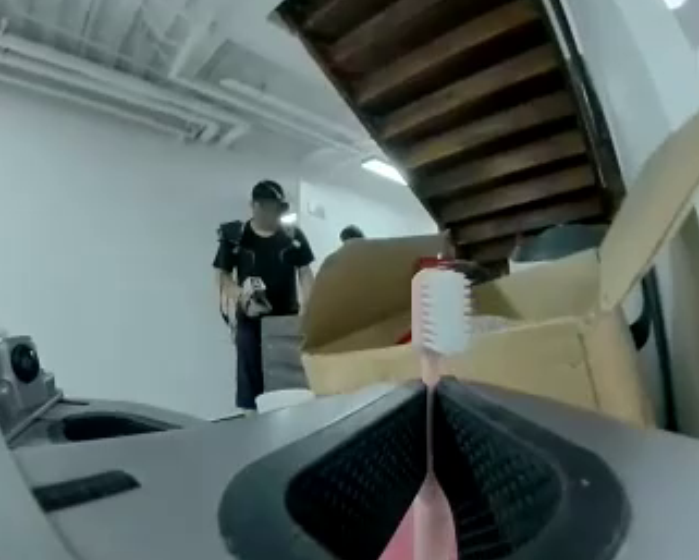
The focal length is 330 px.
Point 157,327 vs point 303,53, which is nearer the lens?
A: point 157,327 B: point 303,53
B: point 303,53
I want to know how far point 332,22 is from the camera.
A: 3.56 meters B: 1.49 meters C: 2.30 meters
B: 1.49 meters
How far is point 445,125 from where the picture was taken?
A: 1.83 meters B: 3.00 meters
A: 1.83 meters
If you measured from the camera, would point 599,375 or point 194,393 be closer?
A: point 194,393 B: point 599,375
B: point 599,375
